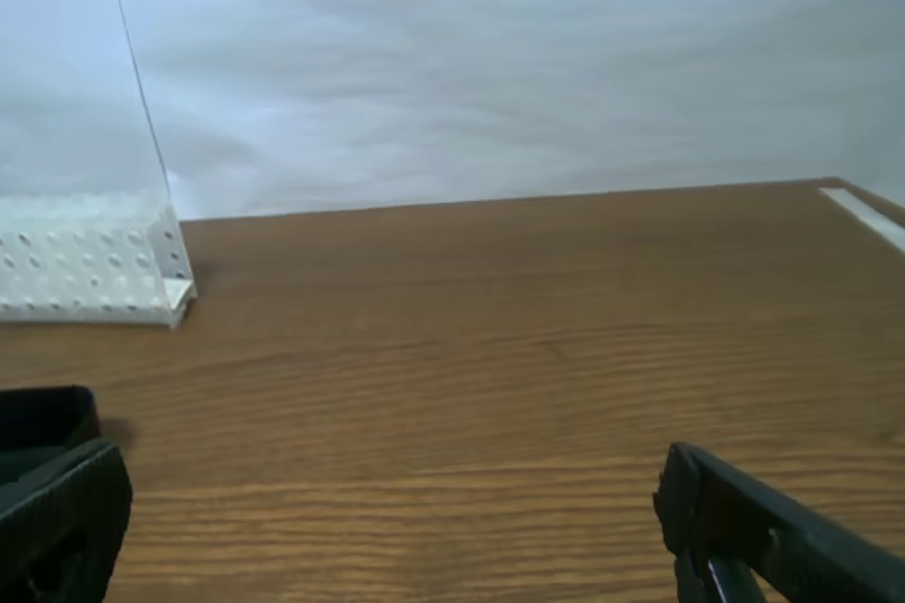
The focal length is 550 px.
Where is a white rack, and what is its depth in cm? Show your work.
Location: (56, 258)
Endpoints: (61, 196), (61, 320)
Span in the image = 320 - 196 = 124 px
Real span ~ 10.4 cm
Distance from the camera = focal length * real span / span in the image = 550 * 10.4 / 124 = 46.1 cm
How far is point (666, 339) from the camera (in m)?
0.404
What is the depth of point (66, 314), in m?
0.462
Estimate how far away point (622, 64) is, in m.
0.566
